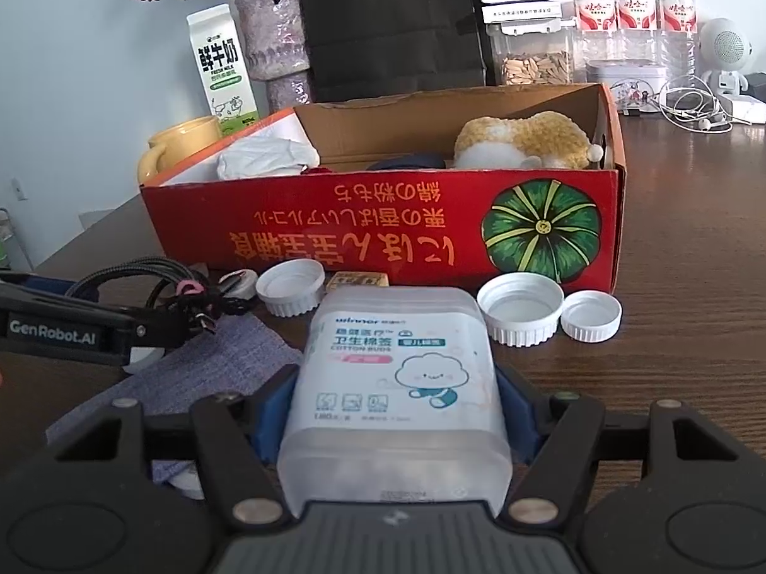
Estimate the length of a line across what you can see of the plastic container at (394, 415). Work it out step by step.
Real size ≈ 5.1 cm
Edge pixels: (292, 400), (499, 400)
Apparent size = 499 − 292 = 207 px
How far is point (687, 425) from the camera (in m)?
0.074
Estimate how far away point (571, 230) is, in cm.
21.3
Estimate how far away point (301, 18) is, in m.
0.637
